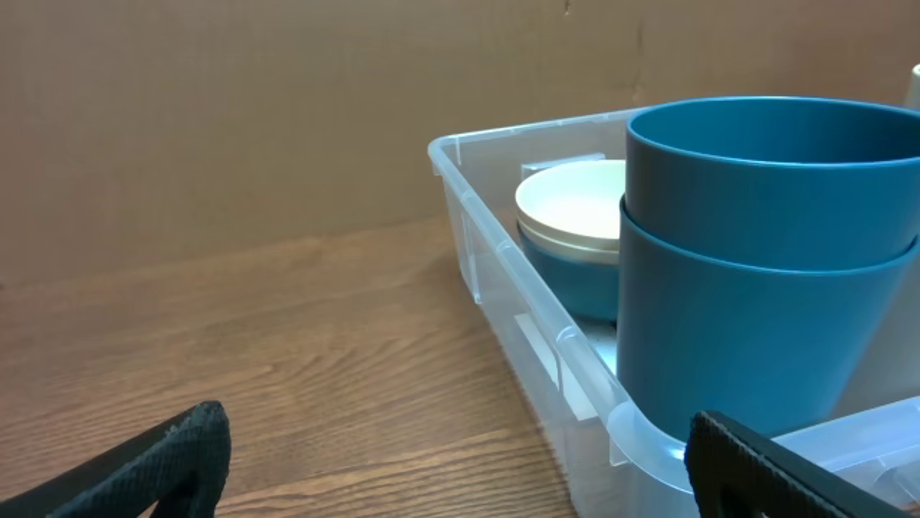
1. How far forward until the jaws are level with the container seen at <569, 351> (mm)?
76 mm.
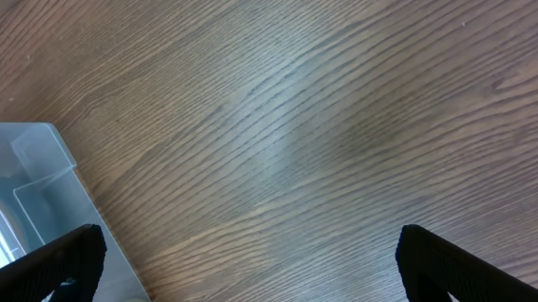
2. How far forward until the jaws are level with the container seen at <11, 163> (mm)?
224 mm.
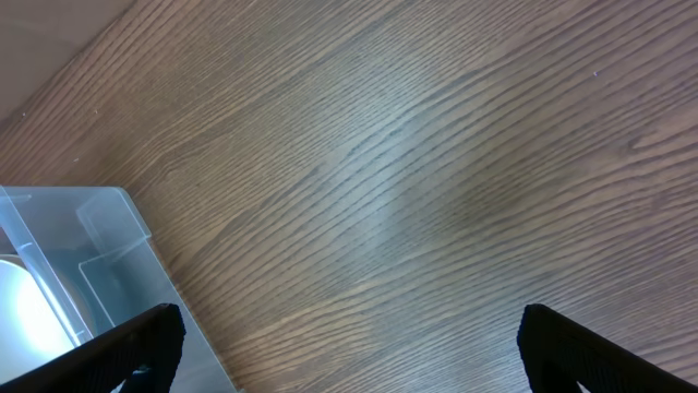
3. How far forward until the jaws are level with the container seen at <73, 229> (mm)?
220 mm.
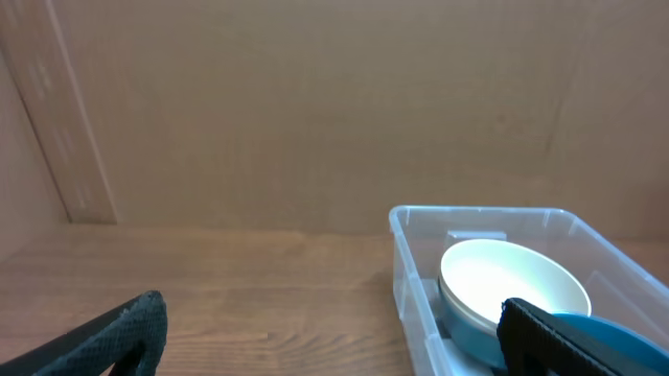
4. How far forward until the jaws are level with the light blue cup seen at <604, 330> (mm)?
88 mm.
